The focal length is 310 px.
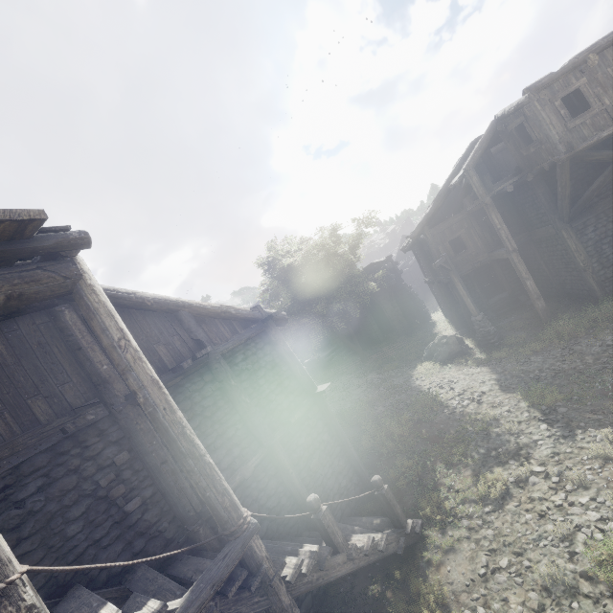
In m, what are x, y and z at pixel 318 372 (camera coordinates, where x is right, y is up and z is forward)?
(1.07, -5.88, 27.45)

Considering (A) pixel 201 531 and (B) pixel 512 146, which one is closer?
(A) pixel 201 531

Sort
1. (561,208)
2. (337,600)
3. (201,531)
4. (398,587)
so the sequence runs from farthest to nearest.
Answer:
(561,208)
(337,600)
(398,587)
(201,531)

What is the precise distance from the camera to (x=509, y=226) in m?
16.9

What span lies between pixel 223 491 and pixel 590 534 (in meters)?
6.88

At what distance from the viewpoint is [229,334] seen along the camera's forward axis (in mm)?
9016

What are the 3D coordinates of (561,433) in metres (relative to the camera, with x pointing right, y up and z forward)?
(6.94, -3.45, 8.34)

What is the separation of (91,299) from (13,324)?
2346mm

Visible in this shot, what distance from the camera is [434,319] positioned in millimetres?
27234

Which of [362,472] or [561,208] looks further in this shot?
[561,208]

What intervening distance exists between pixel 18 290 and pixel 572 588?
32.5ft

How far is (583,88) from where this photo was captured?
11.7m

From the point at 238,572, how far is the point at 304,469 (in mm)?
4238

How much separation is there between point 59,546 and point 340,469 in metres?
7.10

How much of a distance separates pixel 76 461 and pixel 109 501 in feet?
3.15

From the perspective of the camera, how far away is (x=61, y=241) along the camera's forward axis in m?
4.65

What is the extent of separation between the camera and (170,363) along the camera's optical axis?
24.6 feet

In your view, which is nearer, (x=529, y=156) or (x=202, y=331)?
(x=202, y=331)

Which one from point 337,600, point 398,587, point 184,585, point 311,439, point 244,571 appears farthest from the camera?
point 311,439

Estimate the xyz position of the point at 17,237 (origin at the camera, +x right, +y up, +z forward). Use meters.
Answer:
(-3.92, 0.94, 4.16)

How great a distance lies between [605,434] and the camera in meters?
7.51

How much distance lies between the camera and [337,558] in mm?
5809

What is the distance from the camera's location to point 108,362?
257 inches
